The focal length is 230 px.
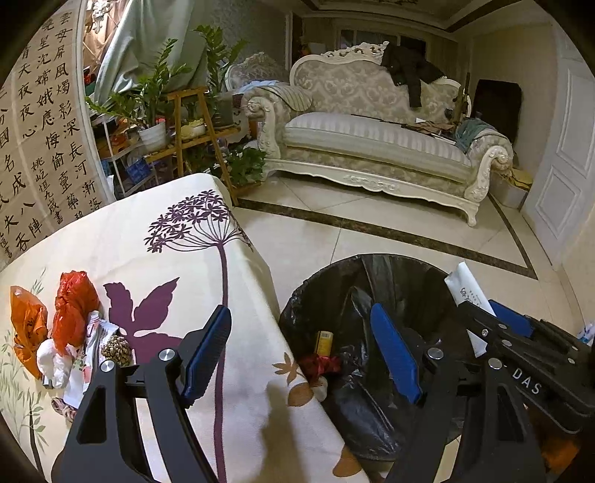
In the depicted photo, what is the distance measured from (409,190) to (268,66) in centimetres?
316.1

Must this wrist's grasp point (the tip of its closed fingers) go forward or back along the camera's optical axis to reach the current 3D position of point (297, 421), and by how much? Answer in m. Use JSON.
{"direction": "back", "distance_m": 0.022}

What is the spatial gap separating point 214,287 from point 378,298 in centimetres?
23.1

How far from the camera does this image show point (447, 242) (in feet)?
3.925

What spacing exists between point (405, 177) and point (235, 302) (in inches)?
57.41

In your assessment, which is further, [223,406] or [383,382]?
[383,382]

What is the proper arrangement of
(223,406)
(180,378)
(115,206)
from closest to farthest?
(180,378) < (223,406) < (115,206)

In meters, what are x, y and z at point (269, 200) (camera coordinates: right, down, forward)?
(-0.198, -0.326, 1.459)

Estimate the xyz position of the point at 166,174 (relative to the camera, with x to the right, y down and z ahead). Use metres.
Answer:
(-0.859, -0.489, 1.231)

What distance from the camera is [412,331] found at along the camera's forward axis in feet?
0.285

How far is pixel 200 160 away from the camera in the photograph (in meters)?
1.180

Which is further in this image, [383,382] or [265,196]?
[265,196]

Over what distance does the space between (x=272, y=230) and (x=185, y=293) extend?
1.069 meters

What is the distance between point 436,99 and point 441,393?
2.128 meters

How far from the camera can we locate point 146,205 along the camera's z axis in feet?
0.938

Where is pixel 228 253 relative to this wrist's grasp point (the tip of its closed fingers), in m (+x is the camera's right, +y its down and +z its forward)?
(-0.068, -0.031, 0.080)

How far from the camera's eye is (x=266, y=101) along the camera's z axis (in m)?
1.252

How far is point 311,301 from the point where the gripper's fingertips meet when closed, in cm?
16.1

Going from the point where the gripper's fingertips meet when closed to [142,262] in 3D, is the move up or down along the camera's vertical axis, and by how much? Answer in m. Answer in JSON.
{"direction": "up", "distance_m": 0.022}

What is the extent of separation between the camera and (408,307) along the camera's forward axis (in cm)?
31.9

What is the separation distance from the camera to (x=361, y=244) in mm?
1171

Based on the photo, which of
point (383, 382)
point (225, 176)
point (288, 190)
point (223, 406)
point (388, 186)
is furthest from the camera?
point (288, 190)

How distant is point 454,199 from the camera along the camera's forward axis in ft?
4.196

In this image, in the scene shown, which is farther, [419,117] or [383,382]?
[419,117]

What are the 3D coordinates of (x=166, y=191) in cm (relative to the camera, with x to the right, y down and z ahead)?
(-21.4, -9.4, 31.3)

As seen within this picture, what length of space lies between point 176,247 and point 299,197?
1.316 m

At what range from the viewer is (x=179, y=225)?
245 millimetres
